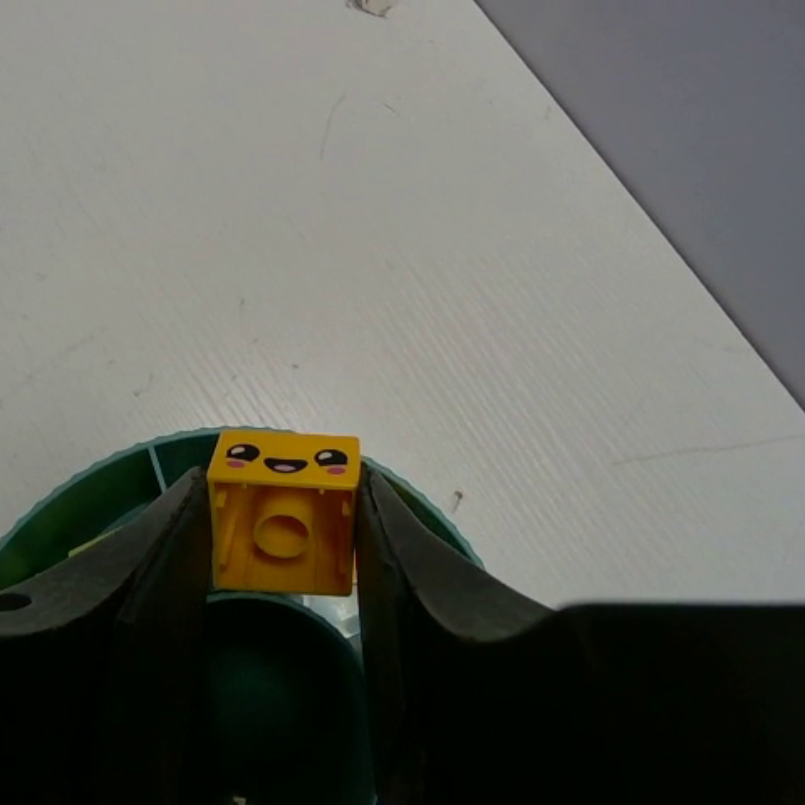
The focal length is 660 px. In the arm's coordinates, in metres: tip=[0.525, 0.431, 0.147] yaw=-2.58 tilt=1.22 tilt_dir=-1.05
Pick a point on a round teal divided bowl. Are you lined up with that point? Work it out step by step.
Round teal divided bowl: at (280, 728)
Where the gripper would land if it went straight down: (284, 485)
Offset right in the picture ≈ 0.002 m
Offset up in the picture ≈ -0.052 m
Picture right, in the arm's axes = (cos(yaw), sin(yaw)) = (cos(-2.58), sin(-2.58)) = (-0.846, -0.533)
Picture up, in the arm's axes = (-sin(yaw), cos(yaw)) = (0.533, -0.846)
Move = offset right × picture right + offset up × picture up = 0.002 × (-0.846, -0.533) + (-0.052) × (0.533, -0.846) = (-0.029, 0.043) m
New position = tip + move = (0.525, 0.431) + (-0.029, 0.043) = (0.496, 0.474) m
Distance to move = √((-0.029)² + 0.043²) = 0.052 m
Lined up (within 0.02 m)? 0.052 ≥ 0.02, so no
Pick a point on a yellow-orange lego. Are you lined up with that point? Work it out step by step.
Yellow-orange lego: at (280, 487)
Where the gripper would land if it went straight down: (284, 485)
Offset right in the picture ≈ -0.001 m
Offset up in the picture ≈ -0.002 m
Picture right, in the arm's axes = (cos(yaw), sin(yaw)) = (cos(-2.58), sin(-2.58)) = (-0.846, -0.533)
Picture up, in the arm's axes = (-sin(yaw), cos(yaw)) = (0.533, -0.846)
Move = offset right × picture right + offset up × picture up = -0.001 × (-0.846, -0.533) + (-0.002) × (0.533, -0.846) = (0.000, 0.002) m
New position = tip + move = (0.525, 0.431) + (0.000, 0.002) = (0.525, 0.433) m
Distance to move = √(0.000² + 0.002²) = 0.002 m
Lined up (within 0.02 m)? 0.002 < 0.02, so yes
